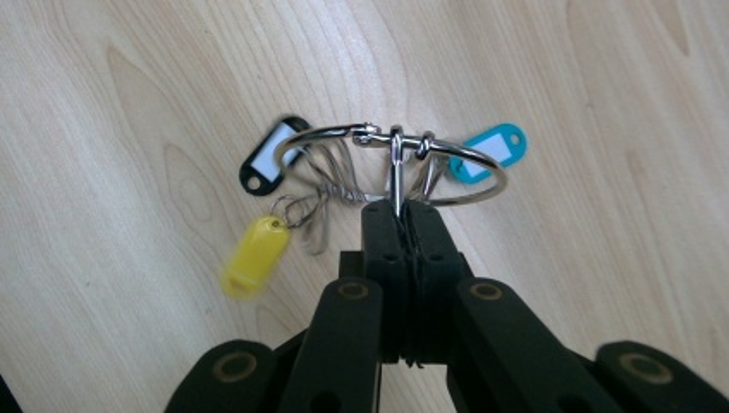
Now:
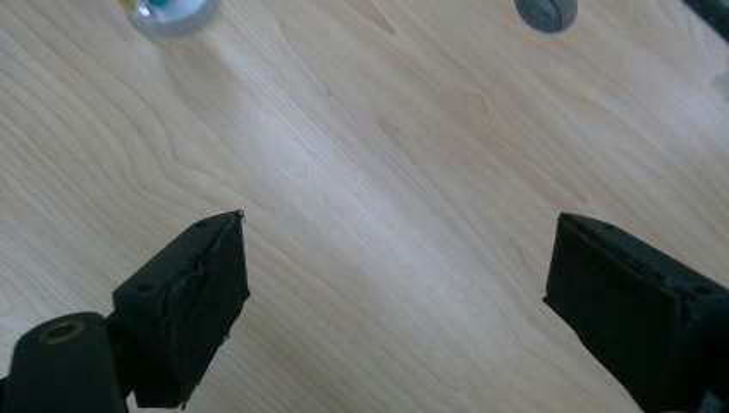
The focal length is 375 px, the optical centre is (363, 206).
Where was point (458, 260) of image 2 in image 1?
[645, 328]
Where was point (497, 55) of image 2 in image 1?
out of view
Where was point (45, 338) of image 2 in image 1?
on the gripper
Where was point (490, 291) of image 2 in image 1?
hidden
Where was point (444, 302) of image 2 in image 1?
hidden
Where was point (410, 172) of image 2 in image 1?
[636, 220]
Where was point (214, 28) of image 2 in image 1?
out of view
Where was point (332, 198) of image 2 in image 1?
[548, 219]
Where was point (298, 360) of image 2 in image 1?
hidden
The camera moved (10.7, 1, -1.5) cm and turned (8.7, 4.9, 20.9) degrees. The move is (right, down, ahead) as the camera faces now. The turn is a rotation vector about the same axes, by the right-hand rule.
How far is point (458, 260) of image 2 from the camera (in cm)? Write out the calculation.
In image 1: (645, 328)
Lens distortion: small
Without the rotation = (645, 328) rotated by (-8.7, -4.9, -20.9) degrees = (642, 280)
Parallax in x = 642 - 458 = 184 px
Pixels from centre = 642 - 363 = 279 px
Depth = (focal length · move right - pixels from centre · move ahead) / parallax = (375 · 10.7 - 279 · (-1.5)) / 184 = (4012.5 - (-418.5)) / 184 = 4431 / 184 = 24.1 cm
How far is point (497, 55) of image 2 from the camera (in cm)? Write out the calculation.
In image 1: out of view, so can't triangulate
Depth ≈ 26.2 cm
